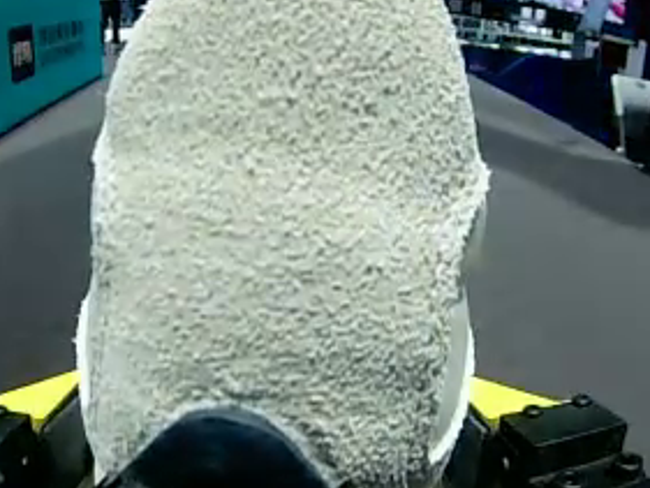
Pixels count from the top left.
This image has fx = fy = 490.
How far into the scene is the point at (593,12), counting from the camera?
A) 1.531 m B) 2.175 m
B
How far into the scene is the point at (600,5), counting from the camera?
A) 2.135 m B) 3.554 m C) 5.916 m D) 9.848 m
A
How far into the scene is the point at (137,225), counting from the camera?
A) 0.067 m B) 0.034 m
A
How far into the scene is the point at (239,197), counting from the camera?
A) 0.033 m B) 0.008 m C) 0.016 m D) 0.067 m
D
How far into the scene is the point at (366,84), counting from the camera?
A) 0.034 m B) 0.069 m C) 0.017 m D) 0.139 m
B
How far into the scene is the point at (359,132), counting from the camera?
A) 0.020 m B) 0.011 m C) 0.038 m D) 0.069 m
D
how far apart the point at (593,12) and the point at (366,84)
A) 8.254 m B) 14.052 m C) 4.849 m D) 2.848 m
D
